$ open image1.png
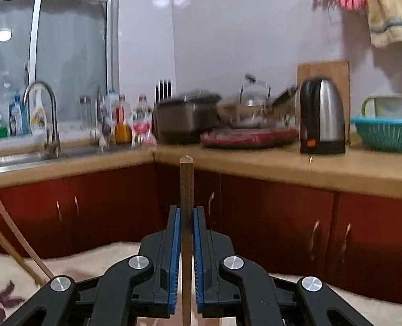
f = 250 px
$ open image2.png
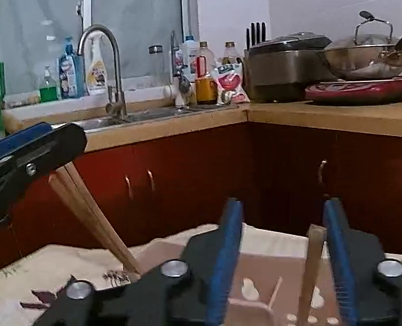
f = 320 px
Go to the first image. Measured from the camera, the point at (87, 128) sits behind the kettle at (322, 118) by 74.7 centimetres.
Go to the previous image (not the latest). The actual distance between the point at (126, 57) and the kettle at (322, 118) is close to 129.4 centimetres.
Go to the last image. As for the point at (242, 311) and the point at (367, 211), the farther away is the point at (367, 211).
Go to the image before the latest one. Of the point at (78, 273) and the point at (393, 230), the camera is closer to the point at (393, 230).
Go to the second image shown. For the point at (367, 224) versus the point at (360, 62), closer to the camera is the point at (367, 224).
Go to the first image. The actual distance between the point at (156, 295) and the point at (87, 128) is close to 149.8 centimetres.
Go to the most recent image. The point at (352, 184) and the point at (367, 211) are 7.3 centimetres apart.
